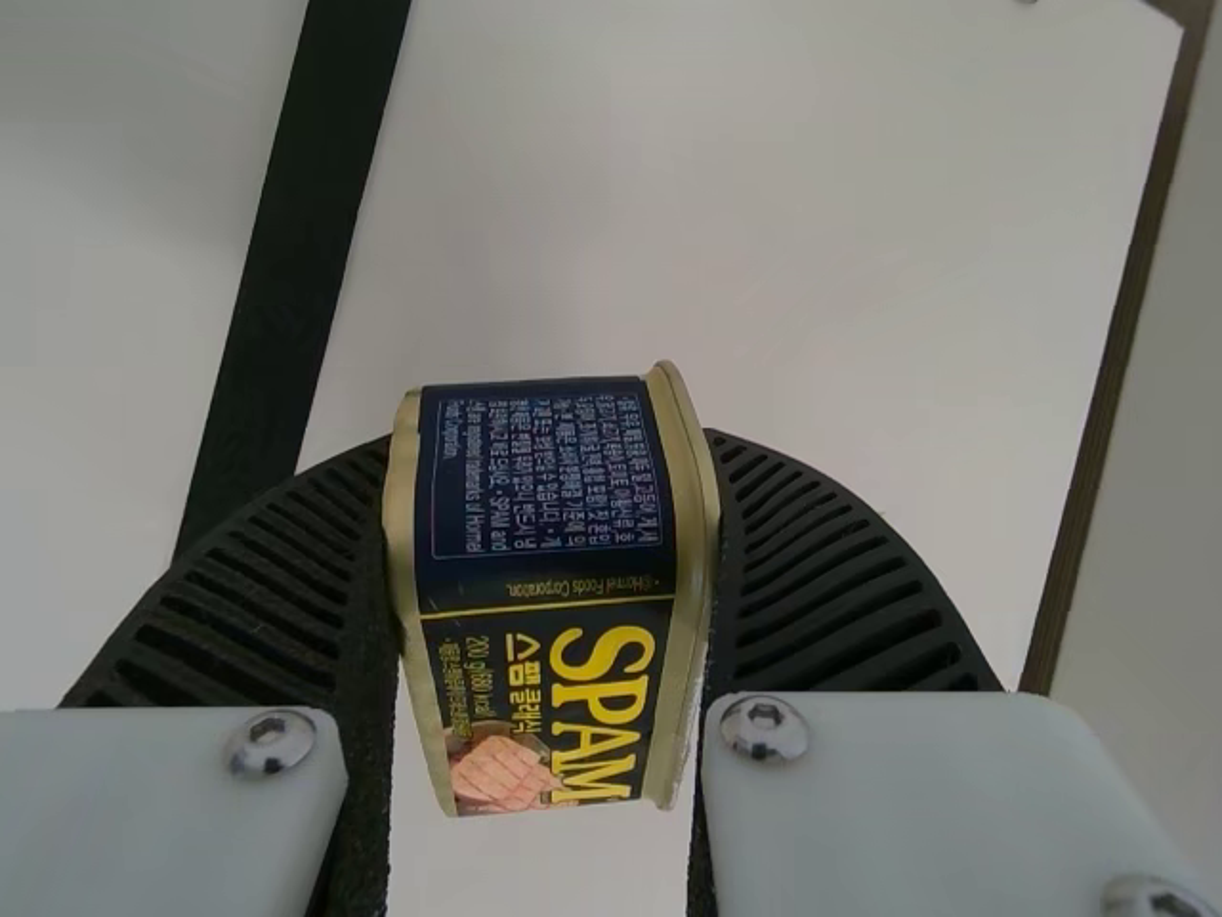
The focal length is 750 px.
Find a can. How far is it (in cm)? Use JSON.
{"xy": [545, 505], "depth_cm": 10.2}
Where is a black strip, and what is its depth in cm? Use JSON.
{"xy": [308, 251], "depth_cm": 19.4}
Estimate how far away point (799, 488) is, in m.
0.10
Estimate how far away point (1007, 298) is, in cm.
27.4
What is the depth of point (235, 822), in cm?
5.5
